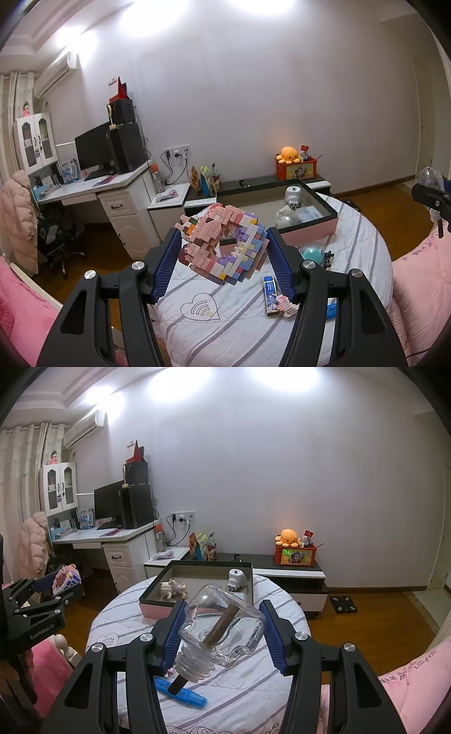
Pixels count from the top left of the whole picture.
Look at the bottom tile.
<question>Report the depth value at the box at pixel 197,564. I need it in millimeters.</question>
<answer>592 mm</answer>
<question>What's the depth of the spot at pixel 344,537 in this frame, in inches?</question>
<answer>53.0 in</answer>
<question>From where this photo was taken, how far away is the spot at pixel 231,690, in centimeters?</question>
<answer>23.3 cm</answer>
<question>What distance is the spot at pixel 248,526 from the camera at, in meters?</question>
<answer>1.499 m</answer>
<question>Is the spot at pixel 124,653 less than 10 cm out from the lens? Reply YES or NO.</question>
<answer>YES</answer>
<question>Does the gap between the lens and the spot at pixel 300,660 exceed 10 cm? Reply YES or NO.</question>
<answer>NO</answer>
